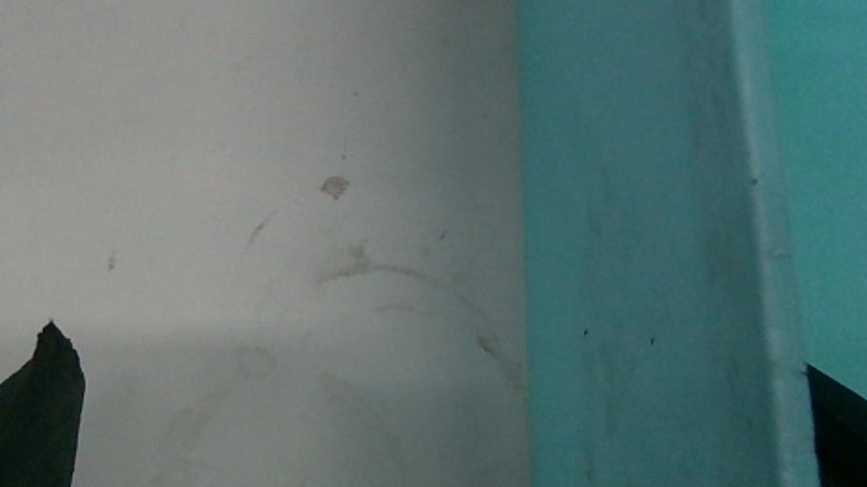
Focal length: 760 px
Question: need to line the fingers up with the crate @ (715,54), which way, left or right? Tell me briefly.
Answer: I'd say right.

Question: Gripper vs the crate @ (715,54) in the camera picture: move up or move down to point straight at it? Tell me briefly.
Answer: Needs to go up.

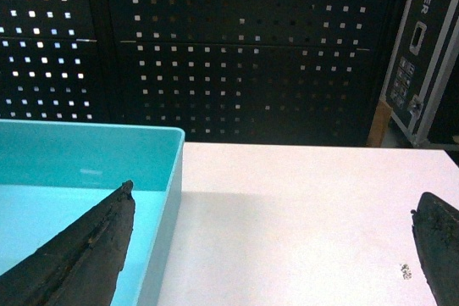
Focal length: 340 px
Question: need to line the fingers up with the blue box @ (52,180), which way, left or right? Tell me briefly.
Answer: I'd say left.

